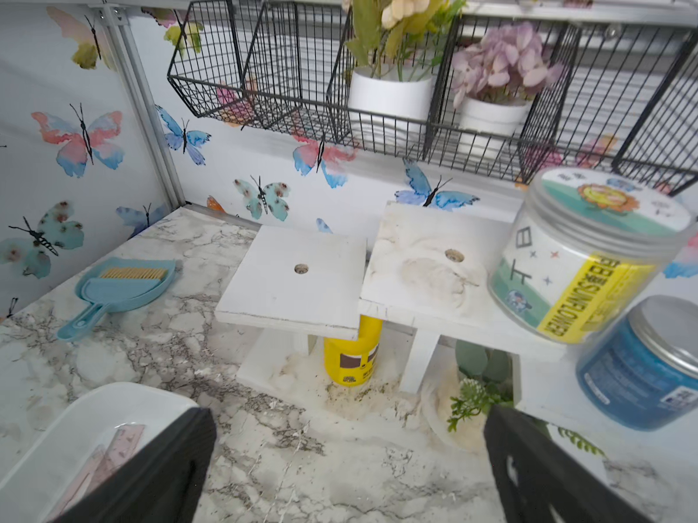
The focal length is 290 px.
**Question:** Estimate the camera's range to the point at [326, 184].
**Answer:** The camera is 0.572 m from the point at [326, 184].

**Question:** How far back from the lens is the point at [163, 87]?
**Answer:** Estimated at 0.584 m.

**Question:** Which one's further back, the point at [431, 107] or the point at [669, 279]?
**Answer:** The point at [669, 279] is more distant.

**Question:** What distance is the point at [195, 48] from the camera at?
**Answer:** Approximately 0.484 m.

